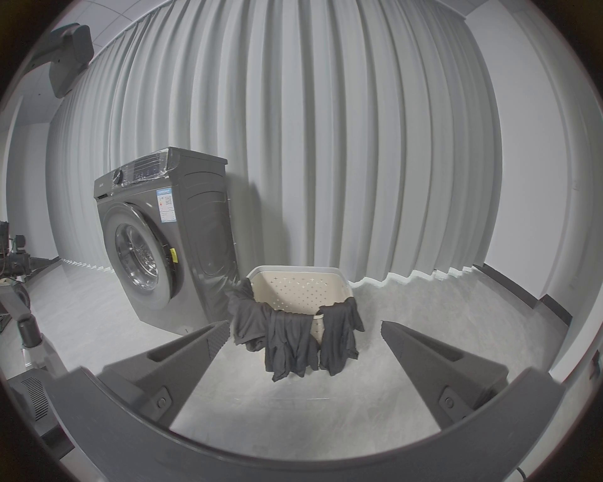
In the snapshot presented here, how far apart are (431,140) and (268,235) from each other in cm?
126.0

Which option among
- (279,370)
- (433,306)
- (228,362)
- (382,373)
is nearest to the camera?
(279,370)

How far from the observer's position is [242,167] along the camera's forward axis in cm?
92.3

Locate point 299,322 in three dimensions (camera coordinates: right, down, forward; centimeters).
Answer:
(-0.8, 24.1, 45.3)

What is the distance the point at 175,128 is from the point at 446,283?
229.3cm

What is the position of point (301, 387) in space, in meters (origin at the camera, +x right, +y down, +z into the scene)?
(-0.003, 0.553, 0.488)

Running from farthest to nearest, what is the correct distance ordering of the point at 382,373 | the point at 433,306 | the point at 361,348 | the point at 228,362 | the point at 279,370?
the point at 433,306 > the point at 361,348 > the point at 228,362 > the point at 382,373 > the point at 279,370

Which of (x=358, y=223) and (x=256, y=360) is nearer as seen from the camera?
(x=256, y=360)

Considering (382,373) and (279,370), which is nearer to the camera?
(279,370)

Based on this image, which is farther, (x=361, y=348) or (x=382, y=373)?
(x=361, y=348)

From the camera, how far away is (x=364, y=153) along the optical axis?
2.790 ft

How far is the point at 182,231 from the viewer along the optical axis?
471mm

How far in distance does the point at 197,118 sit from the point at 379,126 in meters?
1.13

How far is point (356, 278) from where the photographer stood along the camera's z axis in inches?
44.16

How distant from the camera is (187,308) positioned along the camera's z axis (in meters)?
0.57

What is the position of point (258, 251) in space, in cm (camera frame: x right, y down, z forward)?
(-29.7, 7.3, 109.6)

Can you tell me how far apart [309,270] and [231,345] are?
1.716ft

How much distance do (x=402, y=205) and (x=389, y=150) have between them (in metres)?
0.38

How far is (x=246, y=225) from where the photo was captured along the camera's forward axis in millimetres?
1029

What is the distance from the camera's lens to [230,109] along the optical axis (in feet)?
2.46

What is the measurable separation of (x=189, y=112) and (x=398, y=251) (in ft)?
5.88

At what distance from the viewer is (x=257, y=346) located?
0.47 metres

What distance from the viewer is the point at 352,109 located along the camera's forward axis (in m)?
0.80
